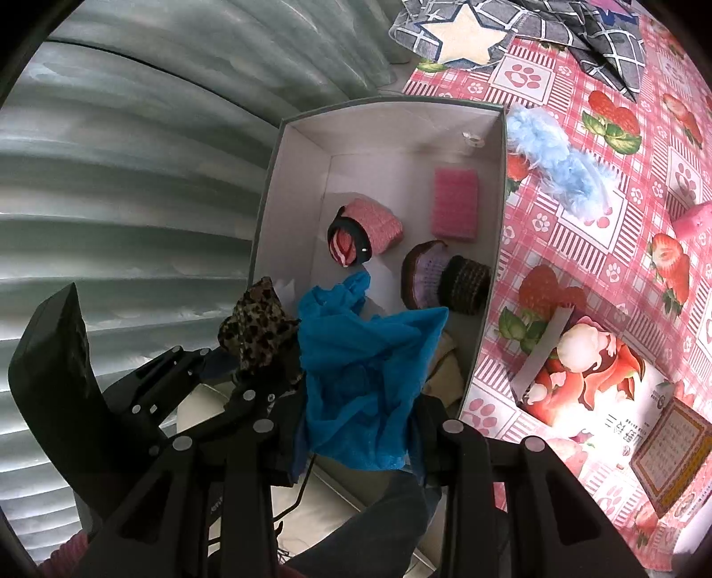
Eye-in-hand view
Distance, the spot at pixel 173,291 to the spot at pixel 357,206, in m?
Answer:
0.563 meters
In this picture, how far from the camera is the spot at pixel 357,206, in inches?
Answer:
10.5 inches
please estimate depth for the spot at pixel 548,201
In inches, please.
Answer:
8.2 inches
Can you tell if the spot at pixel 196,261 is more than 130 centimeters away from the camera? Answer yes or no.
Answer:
No
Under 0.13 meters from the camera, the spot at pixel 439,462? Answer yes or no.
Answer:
Yes
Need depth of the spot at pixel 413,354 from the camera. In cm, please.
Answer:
8.6 centimeters
